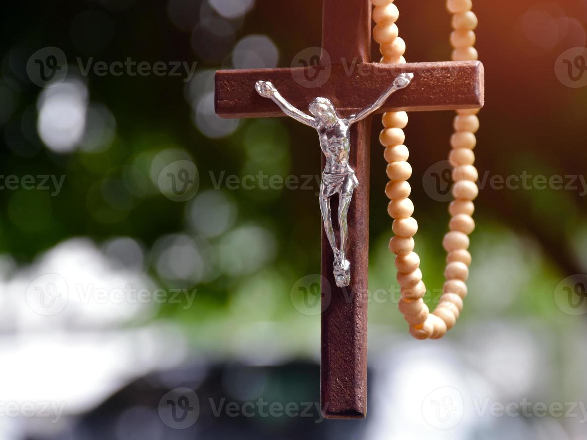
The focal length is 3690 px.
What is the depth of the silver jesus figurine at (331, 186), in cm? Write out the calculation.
Edge pixels: (411, 73), (338, 286)
Actual size ~ 5.9 cm
Apparent size = sqrt((411 - 338)**2 + (286 - 73)**2) = 225 px
Distance = focal length * actual size / apparent size = 3690 * 5.9 / 225 = 96.8 cm
